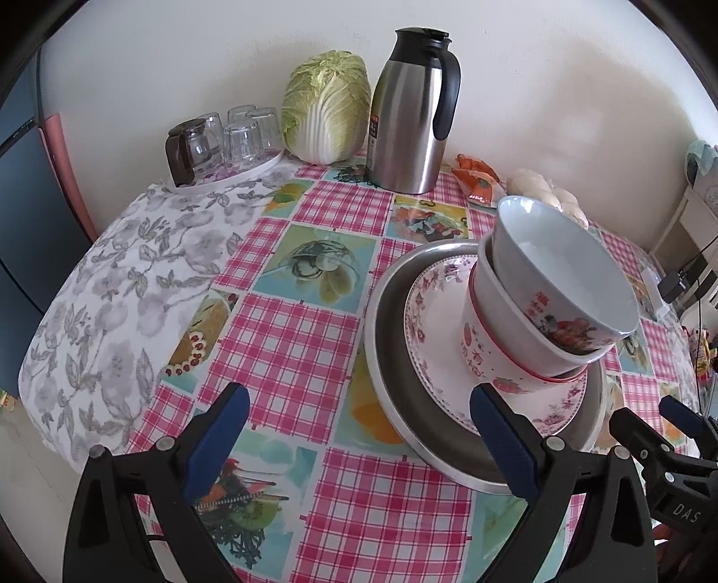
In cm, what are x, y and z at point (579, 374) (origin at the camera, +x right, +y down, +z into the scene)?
(14.6, 4.3, 13.4)

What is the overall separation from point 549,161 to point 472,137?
0.194 m

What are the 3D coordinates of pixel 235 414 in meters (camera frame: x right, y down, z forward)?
(-0.047, 0.041, 0.093)

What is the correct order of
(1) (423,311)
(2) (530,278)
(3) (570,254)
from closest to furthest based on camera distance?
(2) (530,278) < (3) (570,254) < (1) (423,311)

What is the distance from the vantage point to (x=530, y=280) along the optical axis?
10.8 cm

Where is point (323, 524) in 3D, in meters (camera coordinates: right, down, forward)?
(-0.025, 0.157, 0.154)

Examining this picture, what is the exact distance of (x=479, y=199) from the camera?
1.253 ft

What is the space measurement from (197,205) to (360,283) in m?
0.309

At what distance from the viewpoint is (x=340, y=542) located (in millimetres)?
145

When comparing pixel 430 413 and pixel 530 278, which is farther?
pixel 430 413

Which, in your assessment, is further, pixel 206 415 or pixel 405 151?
pixel 405 151

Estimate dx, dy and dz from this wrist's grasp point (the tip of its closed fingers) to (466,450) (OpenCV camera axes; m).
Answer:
(0.068, 0.054, 0.016)

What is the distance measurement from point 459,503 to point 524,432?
0.152 meters

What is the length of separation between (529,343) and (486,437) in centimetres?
6.1

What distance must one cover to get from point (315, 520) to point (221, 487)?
77 mm

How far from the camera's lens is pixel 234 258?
0.996 feet

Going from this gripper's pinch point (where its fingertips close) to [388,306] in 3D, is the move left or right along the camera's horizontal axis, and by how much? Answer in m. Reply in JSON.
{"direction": "right", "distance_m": 0.023}

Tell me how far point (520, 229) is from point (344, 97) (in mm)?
338

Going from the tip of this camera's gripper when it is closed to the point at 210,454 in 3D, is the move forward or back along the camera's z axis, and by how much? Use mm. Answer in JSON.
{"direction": "back", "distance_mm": 60}

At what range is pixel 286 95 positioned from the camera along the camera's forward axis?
1.106ft

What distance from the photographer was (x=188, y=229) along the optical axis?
333mm

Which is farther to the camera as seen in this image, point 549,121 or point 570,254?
point 549,121

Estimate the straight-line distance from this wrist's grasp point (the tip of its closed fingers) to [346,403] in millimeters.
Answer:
97

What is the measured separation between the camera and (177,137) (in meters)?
0.319

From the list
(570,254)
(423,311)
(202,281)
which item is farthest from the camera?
(202,281)

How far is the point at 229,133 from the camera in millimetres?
360

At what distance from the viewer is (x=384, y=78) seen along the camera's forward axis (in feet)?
0.948
